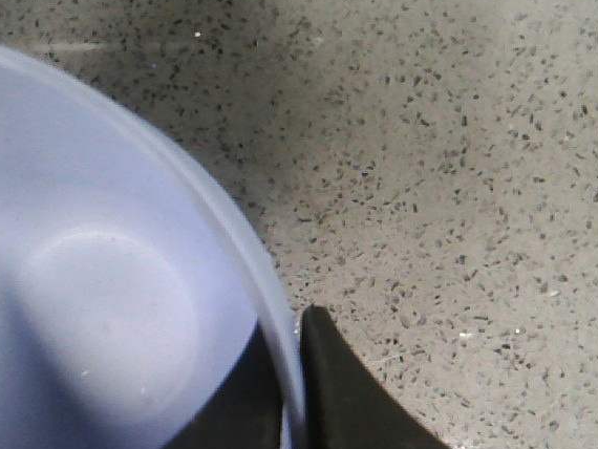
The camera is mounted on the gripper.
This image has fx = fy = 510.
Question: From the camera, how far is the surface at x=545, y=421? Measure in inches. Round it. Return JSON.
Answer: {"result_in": 7}

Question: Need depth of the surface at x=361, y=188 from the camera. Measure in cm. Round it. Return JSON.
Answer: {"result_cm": 17}

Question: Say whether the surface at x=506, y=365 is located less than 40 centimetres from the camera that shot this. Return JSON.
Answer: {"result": true}

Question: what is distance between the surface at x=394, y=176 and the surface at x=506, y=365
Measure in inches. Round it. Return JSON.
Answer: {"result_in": 3}

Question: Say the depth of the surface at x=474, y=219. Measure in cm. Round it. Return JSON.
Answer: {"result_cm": 17}

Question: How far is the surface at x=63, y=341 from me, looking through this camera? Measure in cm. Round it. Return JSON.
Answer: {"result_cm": 15}

